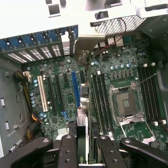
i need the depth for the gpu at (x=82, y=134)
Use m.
0.133 m.

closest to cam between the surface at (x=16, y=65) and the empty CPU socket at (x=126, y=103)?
The surface at (x=16, y=65).

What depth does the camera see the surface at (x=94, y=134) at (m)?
0.122 m.

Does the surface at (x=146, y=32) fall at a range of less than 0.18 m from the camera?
No.

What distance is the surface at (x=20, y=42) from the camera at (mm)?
223 mm.

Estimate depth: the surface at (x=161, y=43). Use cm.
32.2 cm.

